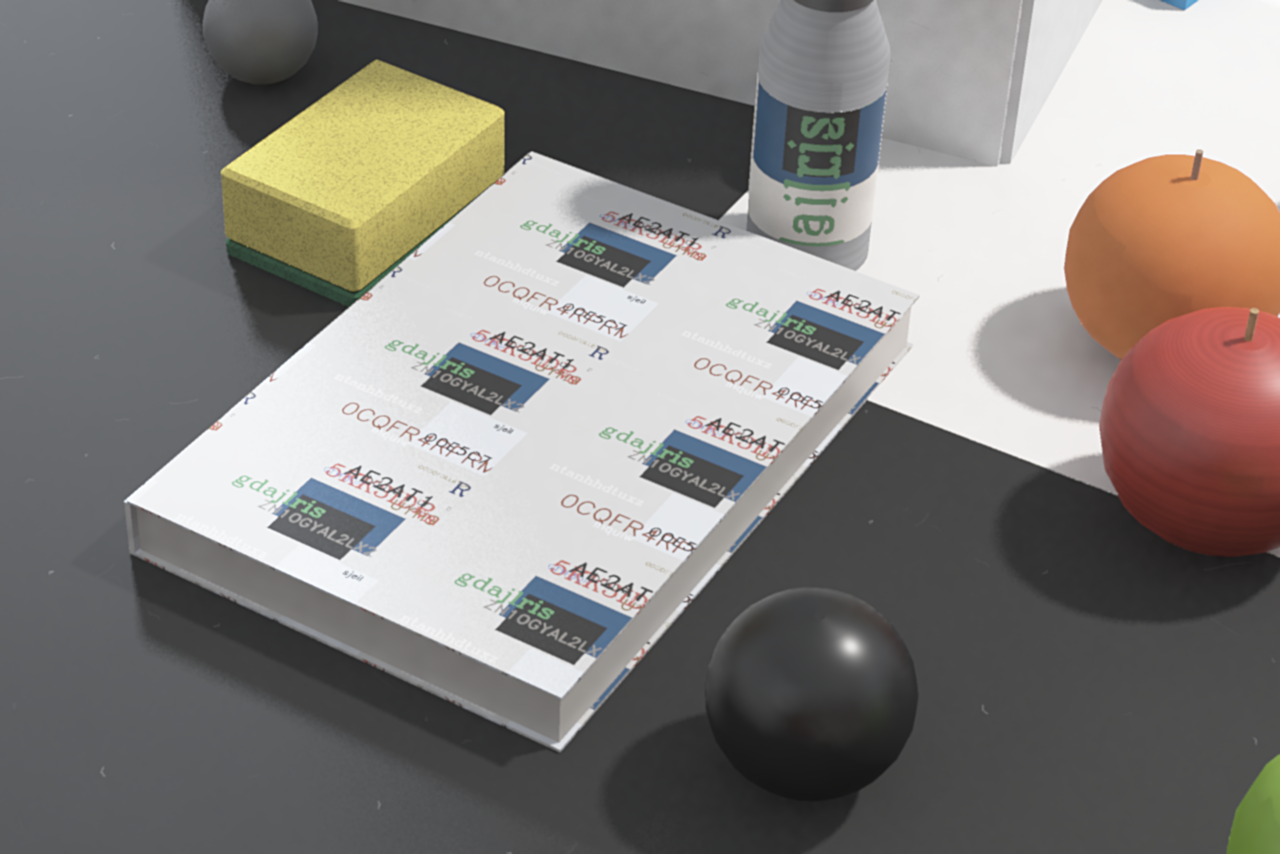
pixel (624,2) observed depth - 1010 millimetres.
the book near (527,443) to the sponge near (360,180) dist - 130 millimetres.
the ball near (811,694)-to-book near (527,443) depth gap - 116 millimetres.
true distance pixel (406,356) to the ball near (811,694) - 207 millimetres.
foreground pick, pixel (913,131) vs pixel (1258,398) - Pixel (1258,398).
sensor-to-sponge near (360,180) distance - 907 millimetres.
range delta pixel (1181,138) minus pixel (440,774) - 257 millimetres.
